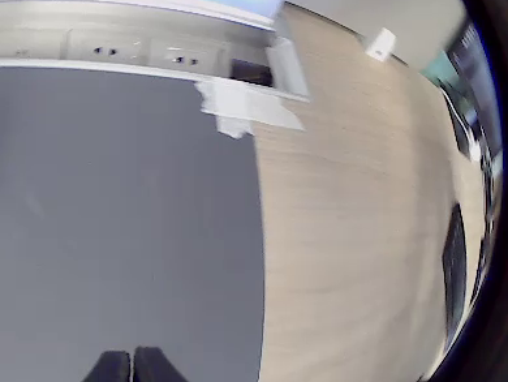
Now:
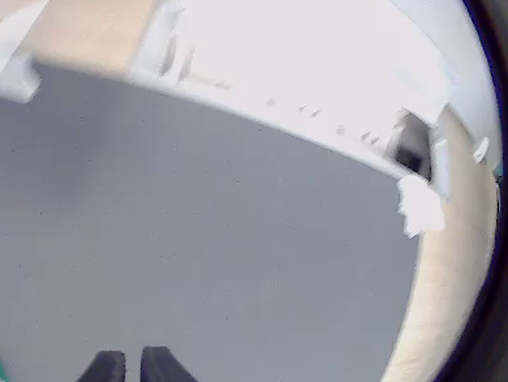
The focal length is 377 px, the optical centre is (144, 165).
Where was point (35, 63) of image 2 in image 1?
out of view
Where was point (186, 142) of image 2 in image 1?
out of view
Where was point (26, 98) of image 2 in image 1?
out of view
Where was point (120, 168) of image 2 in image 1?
out of view
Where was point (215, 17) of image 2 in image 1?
out of view
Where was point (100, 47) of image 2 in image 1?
out of view
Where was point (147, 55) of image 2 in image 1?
out of view
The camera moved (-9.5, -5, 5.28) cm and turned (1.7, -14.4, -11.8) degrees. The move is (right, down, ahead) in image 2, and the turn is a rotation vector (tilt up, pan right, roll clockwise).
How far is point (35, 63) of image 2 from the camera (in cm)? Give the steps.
In image 1: out of view, so can't triangulate
Estimated depth: about 23.8 cm
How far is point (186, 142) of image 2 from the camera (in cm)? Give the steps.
In image 1: out of view, so can't triangulate
Estimated depth: about 22.3 cm
